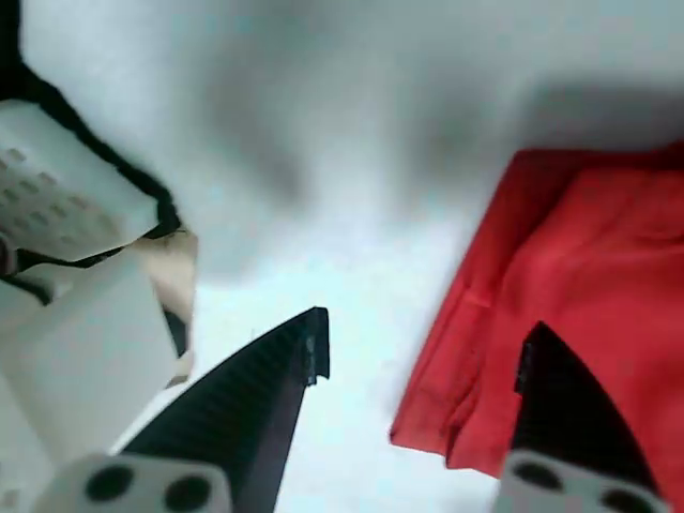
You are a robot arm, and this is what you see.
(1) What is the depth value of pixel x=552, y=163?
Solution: 11.8 cm
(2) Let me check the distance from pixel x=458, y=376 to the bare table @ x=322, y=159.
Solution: 8.1 cm
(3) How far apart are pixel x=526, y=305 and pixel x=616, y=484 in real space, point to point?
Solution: 6.8 cm
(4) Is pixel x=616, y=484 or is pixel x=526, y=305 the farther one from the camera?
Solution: pixel x=526, y=305
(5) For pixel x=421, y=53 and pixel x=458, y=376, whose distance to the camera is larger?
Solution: pixel x=458, y=376
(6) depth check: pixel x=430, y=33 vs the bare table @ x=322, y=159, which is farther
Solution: the bare table @ x=322, y=159
